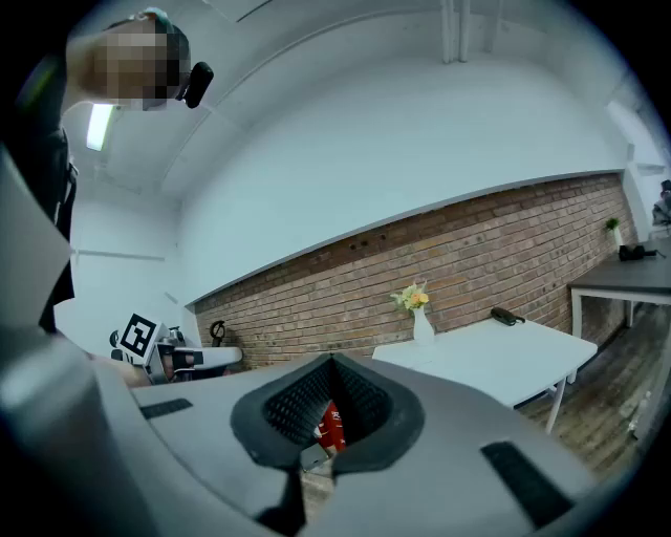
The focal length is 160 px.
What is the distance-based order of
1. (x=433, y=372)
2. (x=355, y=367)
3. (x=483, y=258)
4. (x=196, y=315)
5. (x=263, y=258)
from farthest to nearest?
(x=196, y=315)
(x=263, y=258)
(x=483, y=258)
(x=433, y=372)
(x=355, y=367)

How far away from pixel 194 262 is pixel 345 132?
1929mm

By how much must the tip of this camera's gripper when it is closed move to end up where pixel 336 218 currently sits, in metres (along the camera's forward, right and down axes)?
(0.735, 0.003, -0.342)

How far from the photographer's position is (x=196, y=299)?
142.2 cm

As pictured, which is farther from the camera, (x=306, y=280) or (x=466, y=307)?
(x=306, y=280)

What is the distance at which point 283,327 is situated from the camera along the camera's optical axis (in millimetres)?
1107

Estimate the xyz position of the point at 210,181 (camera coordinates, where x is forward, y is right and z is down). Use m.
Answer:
(1.370, -1.437, -1.016)

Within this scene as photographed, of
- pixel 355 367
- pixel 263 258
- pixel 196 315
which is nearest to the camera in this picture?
pixel 355 367

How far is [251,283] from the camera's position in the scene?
1243 millimetres

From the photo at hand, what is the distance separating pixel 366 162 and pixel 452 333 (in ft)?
3.440

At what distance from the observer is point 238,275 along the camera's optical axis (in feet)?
3.669

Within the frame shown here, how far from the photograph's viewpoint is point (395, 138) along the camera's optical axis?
0.725m

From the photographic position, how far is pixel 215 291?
4.246ft

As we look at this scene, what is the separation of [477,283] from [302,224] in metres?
1.045

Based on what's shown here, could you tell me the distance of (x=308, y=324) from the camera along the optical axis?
3.388ft

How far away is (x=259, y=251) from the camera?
1.037 m

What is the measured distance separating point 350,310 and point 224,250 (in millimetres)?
1160

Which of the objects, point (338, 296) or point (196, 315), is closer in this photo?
point (338, 296)

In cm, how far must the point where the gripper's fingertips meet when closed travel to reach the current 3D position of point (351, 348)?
92.4

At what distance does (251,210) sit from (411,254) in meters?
1.165

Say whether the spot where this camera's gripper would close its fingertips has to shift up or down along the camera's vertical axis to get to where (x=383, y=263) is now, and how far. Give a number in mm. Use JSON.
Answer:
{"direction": "up", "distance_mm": 96}

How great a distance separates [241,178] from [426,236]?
1511 mm

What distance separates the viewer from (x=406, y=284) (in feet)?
2.712

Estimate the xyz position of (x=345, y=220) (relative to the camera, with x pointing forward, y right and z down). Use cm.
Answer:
(82.1, 4.6, -27.1)

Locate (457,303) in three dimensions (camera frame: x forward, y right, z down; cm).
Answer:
(71.9, 64.6, 17.3)

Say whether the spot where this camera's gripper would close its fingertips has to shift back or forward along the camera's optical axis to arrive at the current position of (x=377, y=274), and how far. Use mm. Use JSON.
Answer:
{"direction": "forward", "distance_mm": 779}

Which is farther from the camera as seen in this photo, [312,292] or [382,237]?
[312,292]
